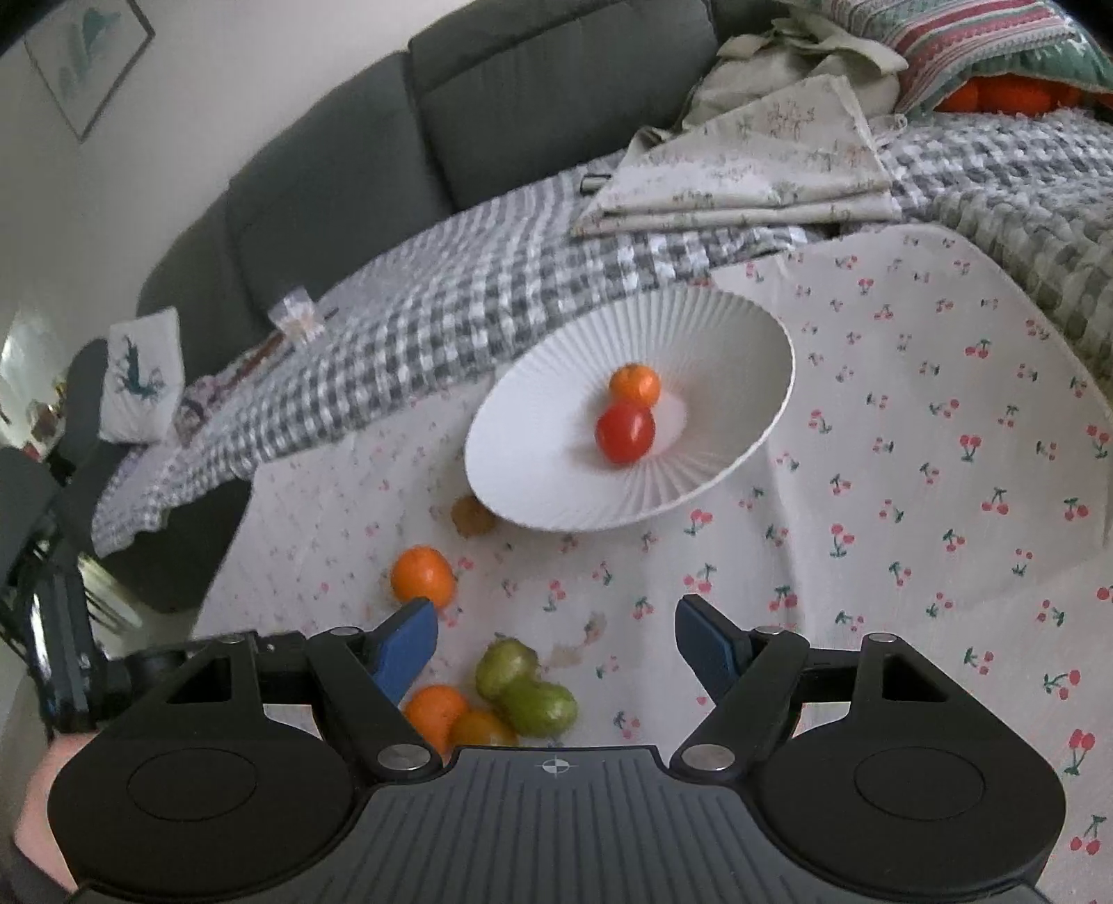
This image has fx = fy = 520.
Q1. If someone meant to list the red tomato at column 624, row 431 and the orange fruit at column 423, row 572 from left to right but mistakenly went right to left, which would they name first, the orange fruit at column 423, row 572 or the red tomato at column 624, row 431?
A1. the red tomato

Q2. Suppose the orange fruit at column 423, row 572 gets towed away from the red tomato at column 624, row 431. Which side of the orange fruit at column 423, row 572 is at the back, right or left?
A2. right

